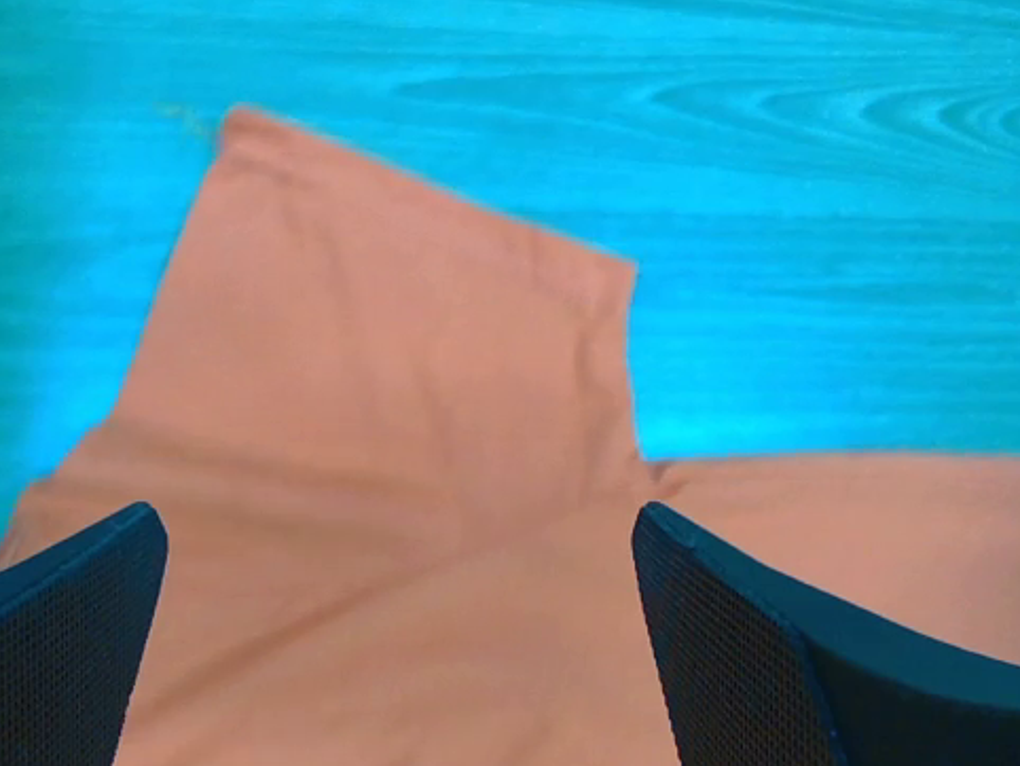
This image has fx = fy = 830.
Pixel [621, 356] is 0 cm above the table.
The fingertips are 14 cm off the table.
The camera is 28 cm above the table.
